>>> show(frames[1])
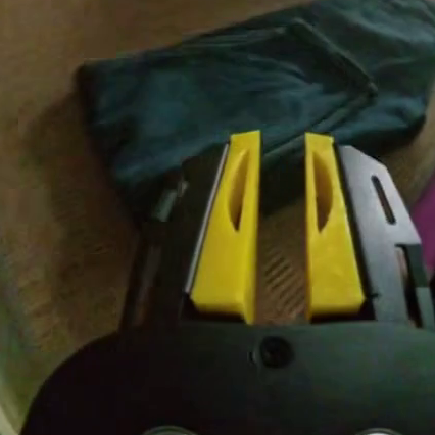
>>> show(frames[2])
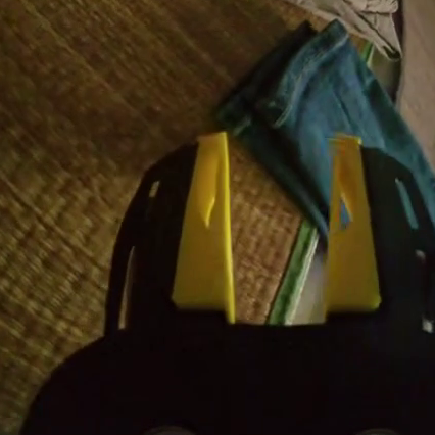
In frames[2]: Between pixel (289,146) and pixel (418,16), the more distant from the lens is pixel (418,16).
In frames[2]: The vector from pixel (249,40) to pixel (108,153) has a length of 16.2 cm.
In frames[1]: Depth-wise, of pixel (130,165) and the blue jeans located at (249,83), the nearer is pixel (130,165).
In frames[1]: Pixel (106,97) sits 28.8 cm from the camera.
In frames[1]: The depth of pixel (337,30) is 35.6 cm.
